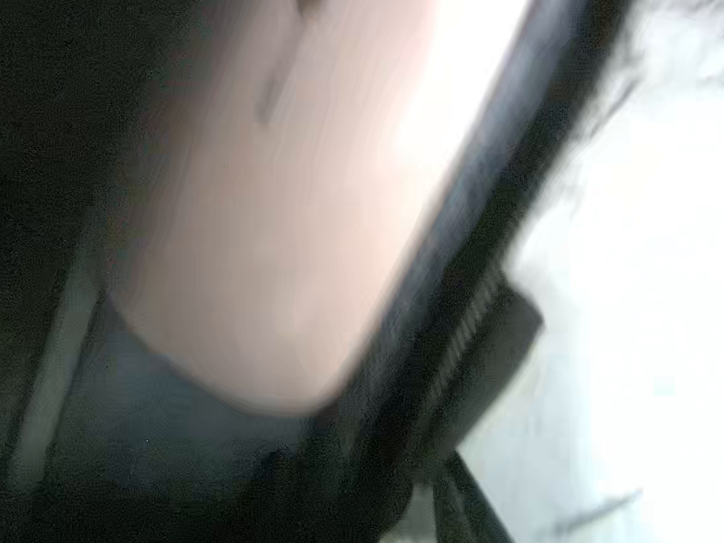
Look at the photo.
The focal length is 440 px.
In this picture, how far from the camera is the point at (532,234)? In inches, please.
3.6 inches
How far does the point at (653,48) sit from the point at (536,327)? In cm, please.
5.6 centimetres
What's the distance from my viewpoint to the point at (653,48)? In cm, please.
8.2 centimetres
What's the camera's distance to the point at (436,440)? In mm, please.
98 millimetres
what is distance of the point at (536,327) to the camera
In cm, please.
9.2 centimetres
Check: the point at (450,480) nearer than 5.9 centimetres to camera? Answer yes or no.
No
